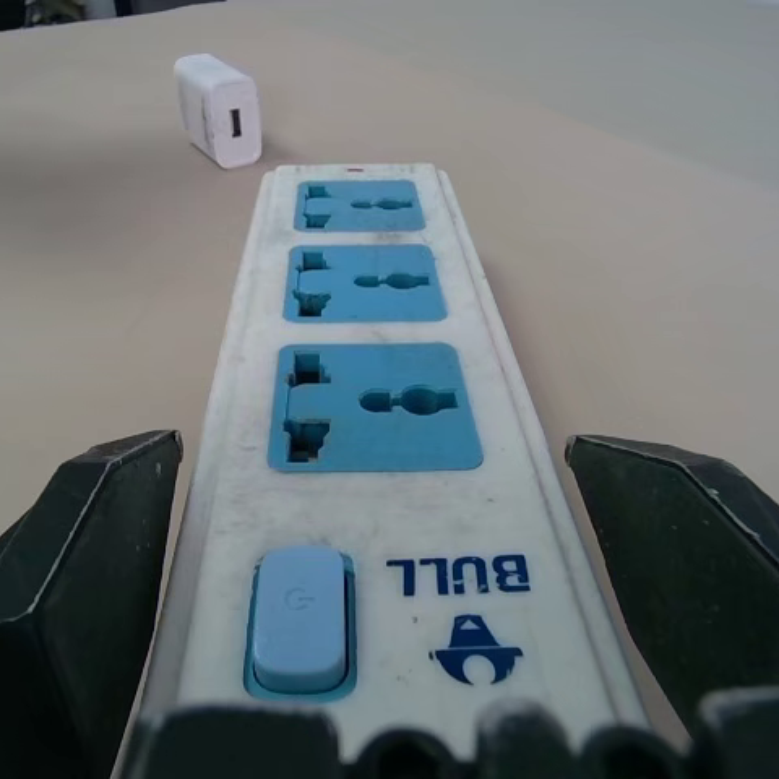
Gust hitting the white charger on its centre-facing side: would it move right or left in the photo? left
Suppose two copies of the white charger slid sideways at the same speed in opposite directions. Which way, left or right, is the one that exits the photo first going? left
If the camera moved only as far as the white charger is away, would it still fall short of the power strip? no
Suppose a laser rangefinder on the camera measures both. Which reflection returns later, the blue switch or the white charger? the white charger
